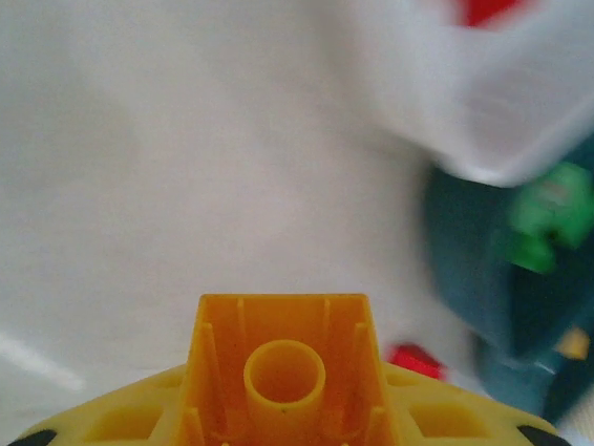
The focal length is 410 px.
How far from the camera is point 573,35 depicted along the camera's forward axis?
9.81 inches

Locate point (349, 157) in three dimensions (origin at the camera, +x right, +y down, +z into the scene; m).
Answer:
(0.027, -0.034, 0.217)

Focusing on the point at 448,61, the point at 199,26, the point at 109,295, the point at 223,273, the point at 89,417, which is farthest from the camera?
the point at 448,61

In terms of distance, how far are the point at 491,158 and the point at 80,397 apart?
0.215 meters

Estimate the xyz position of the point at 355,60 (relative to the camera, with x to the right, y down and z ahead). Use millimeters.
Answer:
(27, -76, 195)

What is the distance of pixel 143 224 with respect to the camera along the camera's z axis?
0.170 meters

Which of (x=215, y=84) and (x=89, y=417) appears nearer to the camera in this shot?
(x=89, y=417)

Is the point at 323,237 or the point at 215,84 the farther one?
the point at 323,237

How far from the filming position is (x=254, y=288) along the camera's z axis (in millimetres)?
215

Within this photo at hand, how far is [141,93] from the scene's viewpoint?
0.497 feet

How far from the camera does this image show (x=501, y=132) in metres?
0.204

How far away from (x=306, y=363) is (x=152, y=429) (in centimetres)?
3.1

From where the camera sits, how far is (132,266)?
175 millimetres

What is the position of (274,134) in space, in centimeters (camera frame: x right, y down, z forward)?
(-1.0, -4.0, 18.8)

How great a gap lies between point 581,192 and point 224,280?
0.259 meters

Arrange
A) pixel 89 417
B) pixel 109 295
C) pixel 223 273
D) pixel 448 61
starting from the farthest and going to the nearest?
1. pixel 448 61
2. pixel 223 273
3. pixel 109 295
4. pixel 89 417

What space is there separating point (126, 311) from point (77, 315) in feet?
0.066

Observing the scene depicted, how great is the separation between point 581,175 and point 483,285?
13.2 cm

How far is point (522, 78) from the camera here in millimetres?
234

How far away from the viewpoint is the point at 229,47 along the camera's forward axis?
0.163 metres

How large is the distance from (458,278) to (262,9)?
18.0 centimetres

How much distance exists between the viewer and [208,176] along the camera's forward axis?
178 mm

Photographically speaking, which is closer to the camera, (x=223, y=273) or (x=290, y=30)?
(x=290, y=30)
